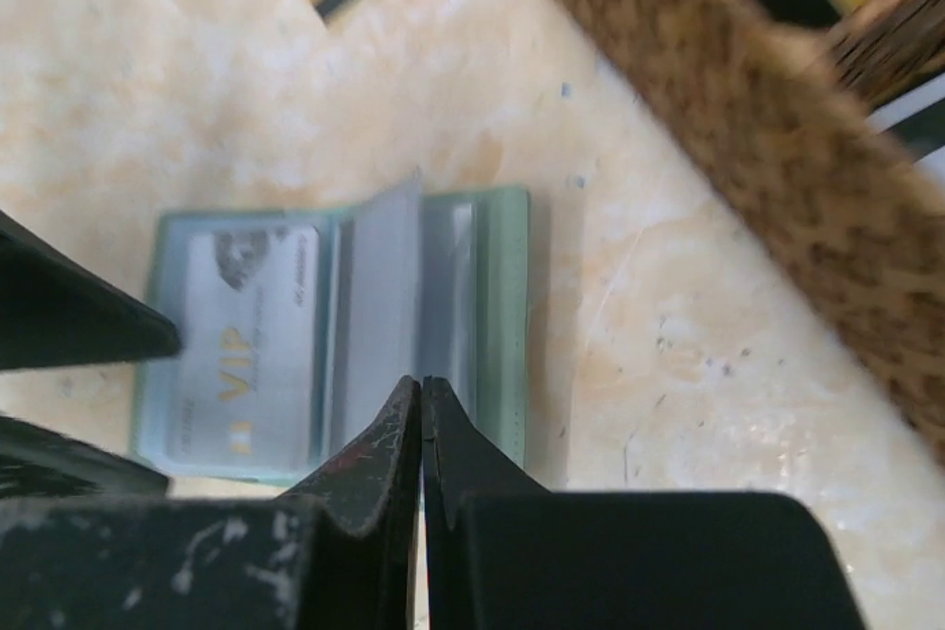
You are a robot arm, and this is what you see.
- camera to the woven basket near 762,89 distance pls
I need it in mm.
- Around 127 millimetres.
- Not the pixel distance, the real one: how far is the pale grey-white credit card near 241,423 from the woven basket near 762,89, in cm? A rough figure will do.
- Roughly 19 centimetres in a straight line.
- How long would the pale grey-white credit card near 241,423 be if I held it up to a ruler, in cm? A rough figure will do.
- around 9 centimetres
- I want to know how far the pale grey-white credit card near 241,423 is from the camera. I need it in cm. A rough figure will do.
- 21 centimetres, roughly.
